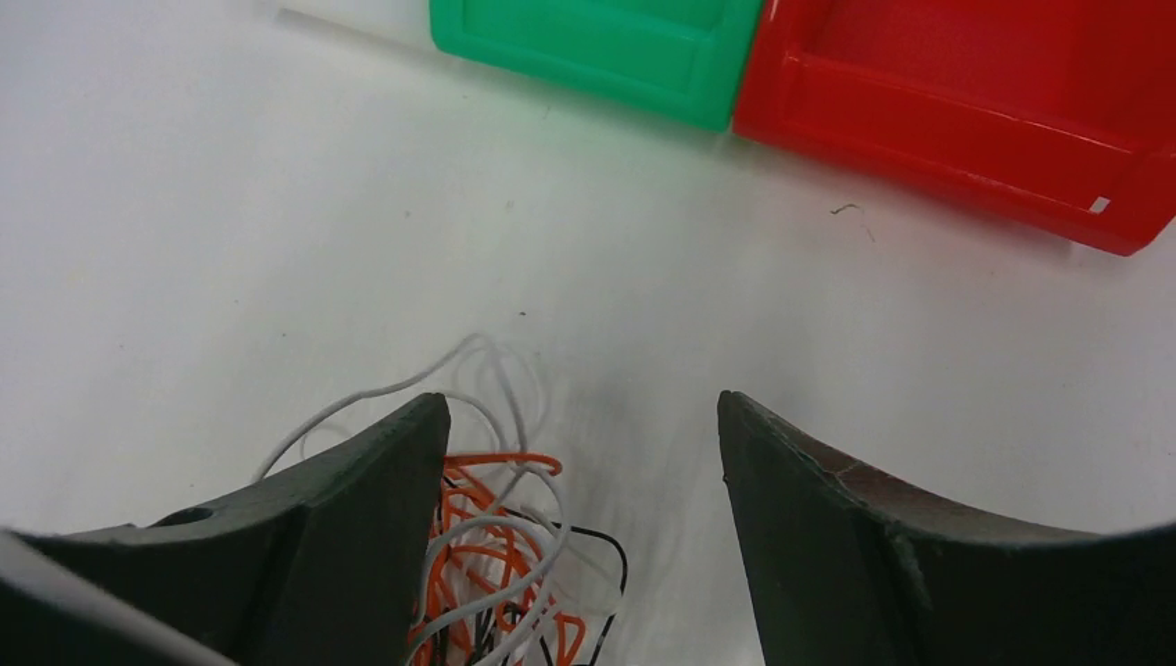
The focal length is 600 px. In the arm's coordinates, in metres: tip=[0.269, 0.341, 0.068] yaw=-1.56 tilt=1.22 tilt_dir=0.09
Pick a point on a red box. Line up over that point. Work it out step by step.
Red box: at (978, 131)
Spot straight below the gripper: (614, 438)
Error right in the picture: about 0.111 m
Error up in the picture: about 0.076 m
Picture right, in the arm's axes = (cos(yaw), sin(yaw)) = (cos(-1.56), sin(-1.56)) = (0.011, -1.000)
Picture up, in the arm's axes = (-sin(yaw), cos(yaw)) = (1.000, 0.011)
Move = error right * picture right + error up * picture up = 0.111 * (0.011, -1.000) + 0.076 * (1.000, 0.011) = (0.077, -0.110) m
Goal = tip + move = (0.269, 0.341) + (0.077, -0.110) = (0.346, 0.231) m
Distance to move = sqrt(0.077^2 + (-0.110)^2) = 0.134 m
Lined up before the move (within 0.02 m)? 0.134 >= 0.02, so no
